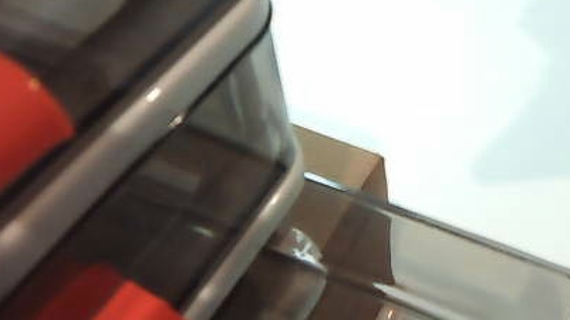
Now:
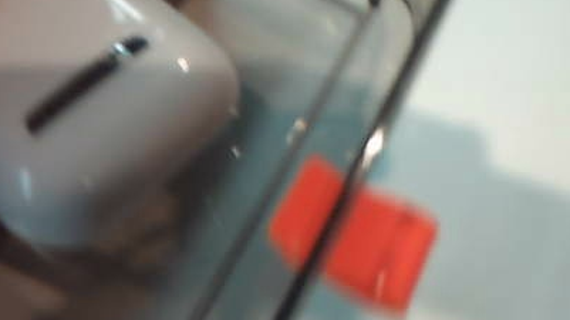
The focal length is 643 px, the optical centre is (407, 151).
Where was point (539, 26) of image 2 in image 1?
out of view
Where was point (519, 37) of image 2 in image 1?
out of view
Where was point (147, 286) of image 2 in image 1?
out of view
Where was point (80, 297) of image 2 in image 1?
out of view
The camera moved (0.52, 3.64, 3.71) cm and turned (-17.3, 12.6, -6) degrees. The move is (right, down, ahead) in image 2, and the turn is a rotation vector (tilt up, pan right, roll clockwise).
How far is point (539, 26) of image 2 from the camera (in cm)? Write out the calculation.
In image 1: out of view, so can't triangulate
Depth by eye ≈ 27.9 cm
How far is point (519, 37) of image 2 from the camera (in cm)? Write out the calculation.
In image 1: out of view, so can't triangulate
Depth by eye ≈ 27.4 cm
